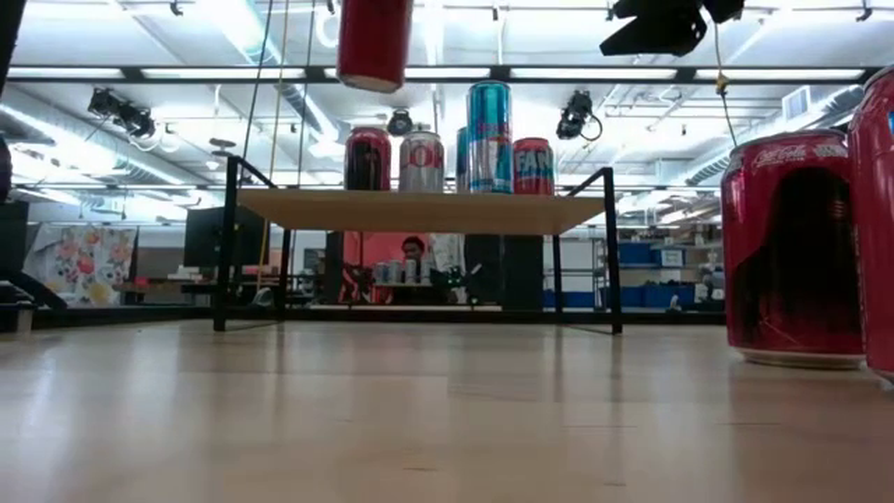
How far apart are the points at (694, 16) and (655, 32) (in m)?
0.04
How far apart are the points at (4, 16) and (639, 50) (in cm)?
55.8
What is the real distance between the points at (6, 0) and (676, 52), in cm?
59.6
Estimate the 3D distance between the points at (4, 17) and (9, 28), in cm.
0.9
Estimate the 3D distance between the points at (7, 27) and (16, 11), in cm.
1.7
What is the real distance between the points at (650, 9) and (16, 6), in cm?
53.4
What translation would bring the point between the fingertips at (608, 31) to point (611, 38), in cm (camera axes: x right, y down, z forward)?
1.4, -0.9, 3.2
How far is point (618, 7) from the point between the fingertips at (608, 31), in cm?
3.9
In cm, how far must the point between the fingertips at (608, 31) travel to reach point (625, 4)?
4.1
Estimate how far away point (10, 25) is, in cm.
39.8
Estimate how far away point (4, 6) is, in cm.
39.2
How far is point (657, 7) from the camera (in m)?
0.34
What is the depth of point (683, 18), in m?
0.41
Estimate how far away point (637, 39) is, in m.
0.41
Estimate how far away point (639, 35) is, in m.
0.41
